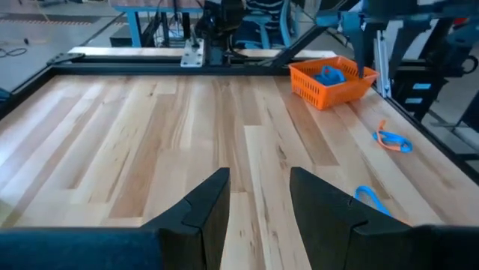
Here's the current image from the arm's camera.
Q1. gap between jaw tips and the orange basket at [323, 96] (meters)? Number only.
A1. 0.376

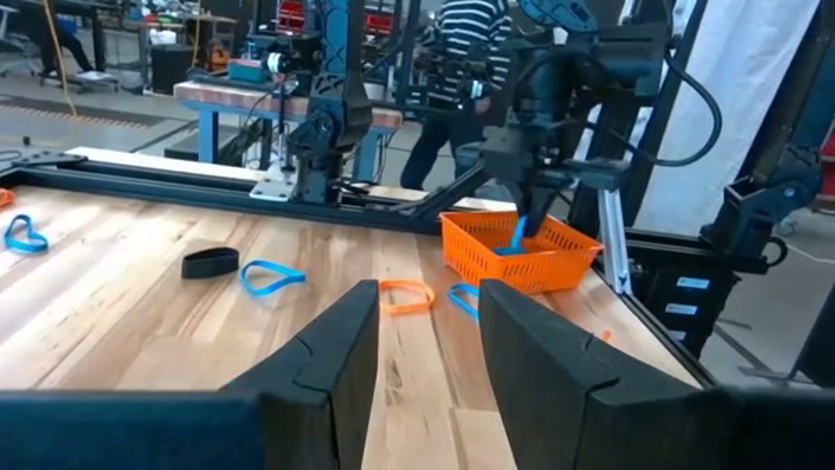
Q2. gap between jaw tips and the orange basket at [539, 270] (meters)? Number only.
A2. 0.381

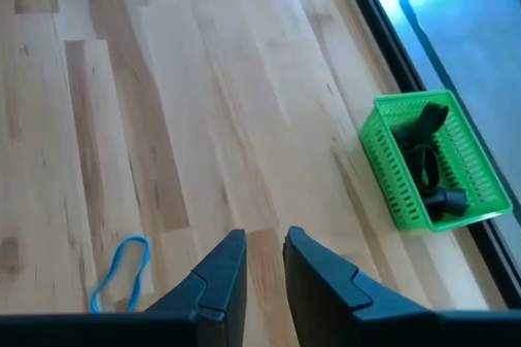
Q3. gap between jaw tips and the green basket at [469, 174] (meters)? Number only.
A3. 0.370

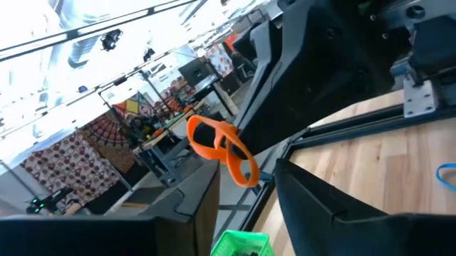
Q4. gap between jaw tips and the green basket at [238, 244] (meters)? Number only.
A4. 0.378

